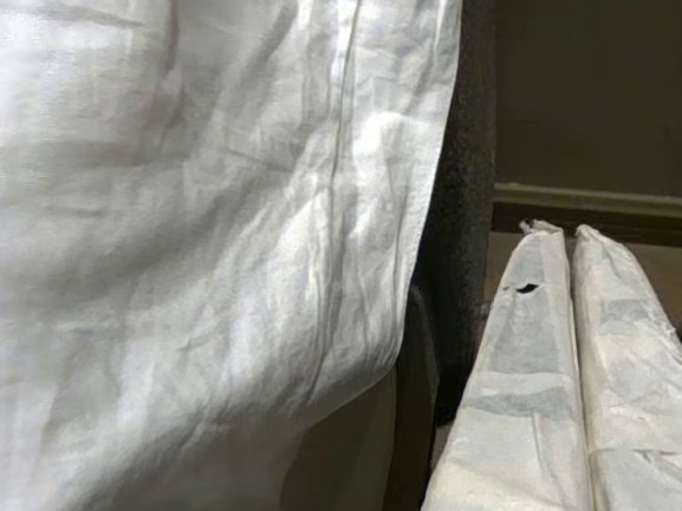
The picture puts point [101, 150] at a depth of 19.9 cm.
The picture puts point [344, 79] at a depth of 26.7 cm.
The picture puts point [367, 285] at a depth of 25.6 cm.
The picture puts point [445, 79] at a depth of 26.3 cm.
